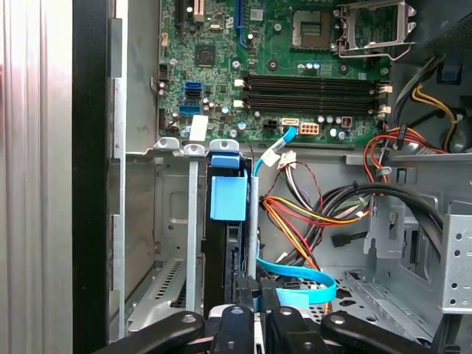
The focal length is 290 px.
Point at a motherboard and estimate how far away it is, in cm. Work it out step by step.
Pixel: (254, 66)
Endpoints: (159, 65), (389, 74)
Size in pixels = √((389 - 159)² + (74 - 65)²) = 230 px
True size ≈ 23.9 cm
Depth = focal length · true size / size in pixels = 290 · 23.9 / 230 = 30.1 cm
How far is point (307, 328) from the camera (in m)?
0.10
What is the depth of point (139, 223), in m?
0.26
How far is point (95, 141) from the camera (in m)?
0.15
